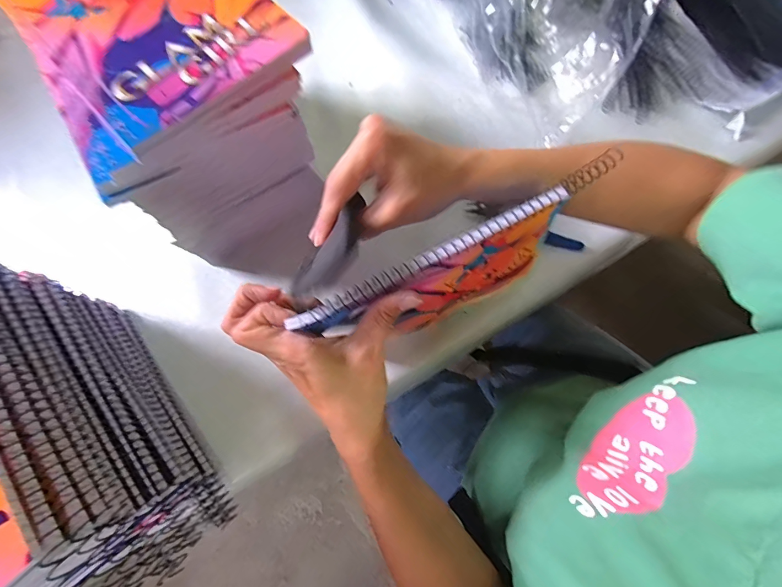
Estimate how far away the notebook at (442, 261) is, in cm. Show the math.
Edge pixels: (291, 332), (623, 155)
Physical span ≈ 28.2 cm
Span in pixels = sqrt((623 - 291)^2 + (332 - 155)^2) = 376 px
Focal length ≈ 380 px
Depth = focal length * physical span / span in pixels = 380 * 28.2 / 376 = 28.5 cm
